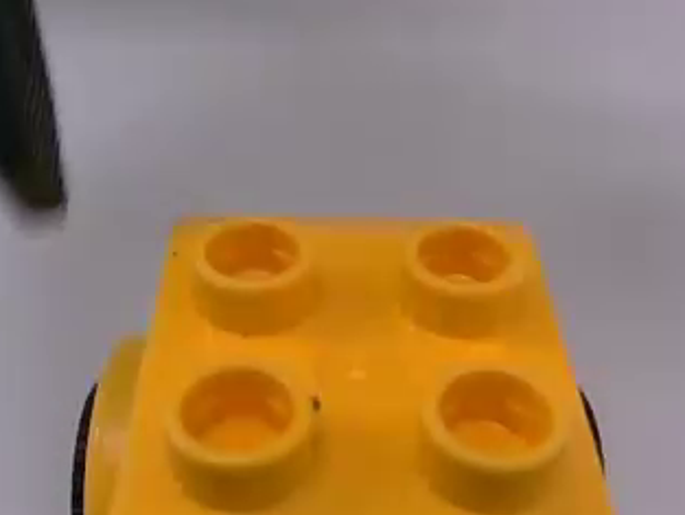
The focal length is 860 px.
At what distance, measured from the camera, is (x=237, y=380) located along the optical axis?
63 mm

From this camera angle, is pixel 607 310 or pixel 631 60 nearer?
pixel 607 310

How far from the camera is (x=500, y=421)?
0.214 ft

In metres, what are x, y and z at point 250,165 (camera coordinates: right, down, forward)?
(-0.021, -0.020, 0.195)

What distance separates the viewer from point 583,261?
0.168m

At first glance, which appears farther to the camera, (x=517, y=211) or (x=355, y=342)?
(x=517, y=211)

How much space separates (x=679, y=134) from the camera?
205 mm

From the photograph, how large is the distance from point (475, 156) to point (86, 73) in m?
0.105

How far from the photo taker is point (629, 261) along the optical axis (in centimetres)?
16.8

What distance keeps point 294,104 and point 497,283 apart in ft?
0.487

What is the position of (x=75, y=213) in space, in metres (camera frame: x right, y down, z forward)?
(-0.056, -0.009, 0.181)

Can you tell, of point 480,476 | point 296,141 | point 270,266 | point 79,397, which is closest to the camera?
point 480,476

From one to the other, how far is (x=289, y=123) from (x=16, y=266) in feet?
0.242

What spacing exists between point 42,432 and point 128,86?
11.4 cm

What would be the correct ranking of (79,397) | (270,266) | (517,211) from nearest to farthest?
(270,266)
(79,397)
(517,211)

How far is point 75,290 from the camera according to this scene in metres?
0.161

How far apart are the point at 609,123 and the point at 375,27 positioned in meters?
0.076

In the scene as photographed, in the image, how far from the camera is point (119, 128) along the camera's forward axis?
0.681 feet

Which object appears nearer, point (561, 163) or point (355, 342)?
point (355, 342)

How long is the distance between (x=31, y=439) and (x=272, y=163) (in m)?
0.086

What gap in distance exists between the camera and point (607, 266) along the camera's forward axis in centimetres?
16.7

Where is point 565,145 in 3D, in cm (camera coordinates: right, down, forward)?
(5.1, -2.5, 20.1)

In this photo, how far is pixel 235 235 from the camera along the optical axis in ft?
0.253
